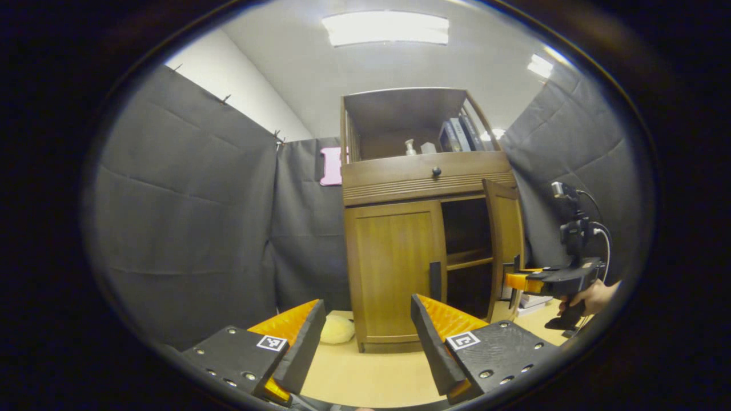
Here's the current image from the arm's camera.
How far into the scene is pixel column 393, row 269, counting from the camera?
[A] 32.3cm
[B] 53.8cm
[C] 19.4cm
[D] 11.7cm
[B]
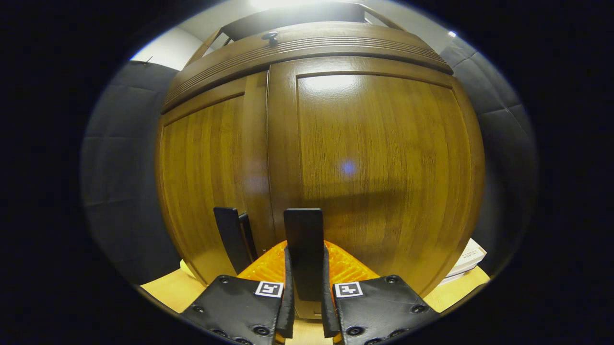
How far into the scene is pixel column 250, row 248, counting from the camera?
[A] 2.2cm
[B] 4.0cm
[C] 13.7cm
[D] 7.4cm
[C]
